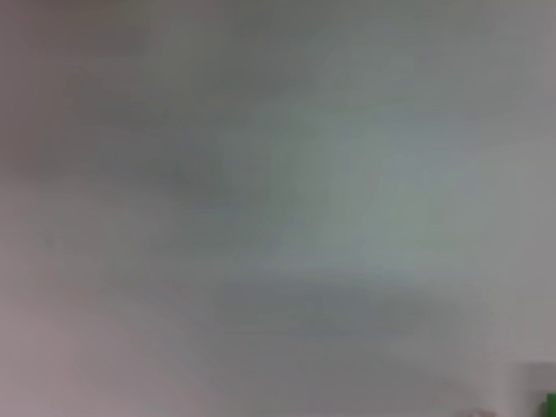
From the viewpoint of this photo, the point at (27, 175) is 9.2 inches away.
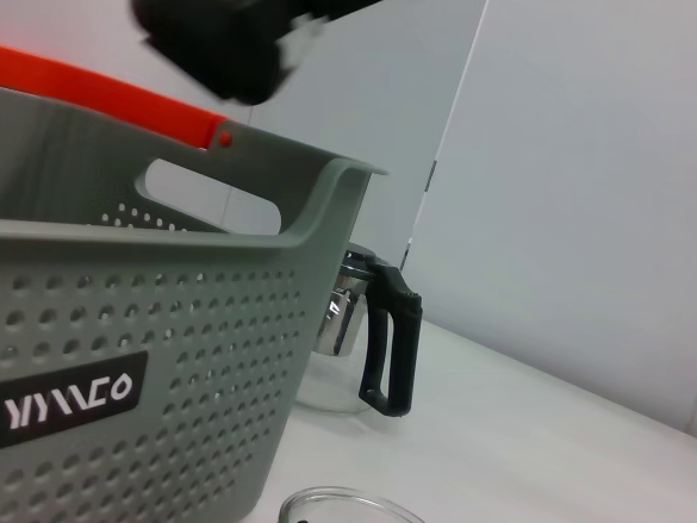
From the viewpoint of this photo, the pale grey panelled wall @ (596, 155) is 33.9 inches away.
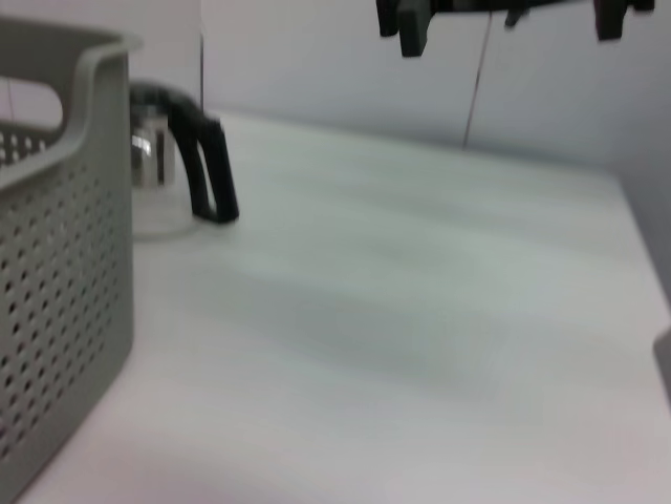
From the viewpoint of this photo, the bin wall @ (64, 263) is 11.8 inches away.
